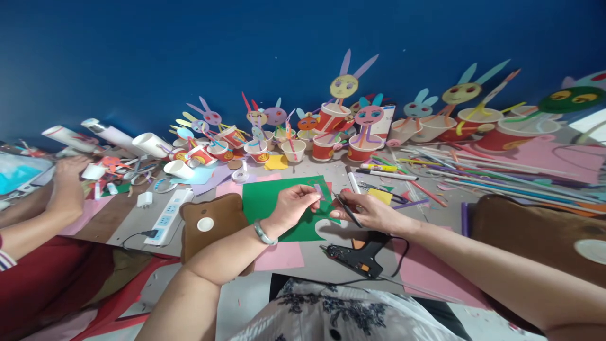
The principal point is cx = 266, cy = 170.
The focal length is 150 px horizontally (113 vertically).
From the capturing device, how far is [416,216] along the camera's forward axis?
320 mm

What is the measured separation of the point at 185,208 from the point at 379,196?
0.48 meters

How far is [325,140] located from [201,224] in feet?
1.40

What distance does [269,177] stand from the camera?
17.81 inches

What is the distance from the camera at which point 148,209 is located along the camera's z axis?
500 millimetres

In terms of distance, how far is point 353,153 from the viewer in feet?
1.33

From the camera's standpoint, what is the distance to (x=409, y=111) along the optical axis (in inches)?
13.74

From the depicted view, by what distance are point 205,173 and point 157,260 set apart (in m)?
0.63

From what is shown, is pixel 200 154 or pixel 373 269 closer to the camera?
pixel 373 269

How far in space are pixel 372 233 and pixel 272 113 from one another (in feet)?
1.43

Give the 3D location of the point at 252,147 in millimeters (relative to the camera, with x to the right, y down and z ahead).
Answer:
(-46, -97, 486)

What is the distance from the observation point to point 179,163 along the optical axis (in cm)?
49.5

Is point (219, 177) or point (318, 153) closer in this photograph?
point (318, 153)

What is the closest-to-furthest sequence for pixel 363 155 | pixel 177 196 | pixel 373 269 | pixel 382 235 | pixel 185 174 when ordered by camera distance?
pixel 373 269 → pixel 382 235 → pixel 363 155 → pixel 177 196 → pixel 185 174

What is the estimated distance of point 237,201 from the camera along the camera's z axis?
0.40 m

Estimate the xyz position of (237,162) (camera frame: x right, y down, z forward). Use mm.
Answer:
(-103, -36, 535)

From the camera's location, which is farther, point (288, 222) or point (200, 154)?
point (200, 154)

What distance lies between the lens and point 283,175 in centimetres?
45.1

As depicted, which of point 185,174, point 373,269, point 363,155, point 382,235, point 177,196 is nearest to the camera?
point 373,269

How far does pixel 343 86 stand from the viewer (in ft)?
1.06

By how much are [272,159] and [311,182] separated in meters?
0.17

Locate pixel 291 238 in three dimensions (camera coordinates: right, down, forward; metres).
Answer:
(0.055, 0.204, 0.337)

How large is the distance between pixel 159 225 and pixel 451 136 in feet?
2.77
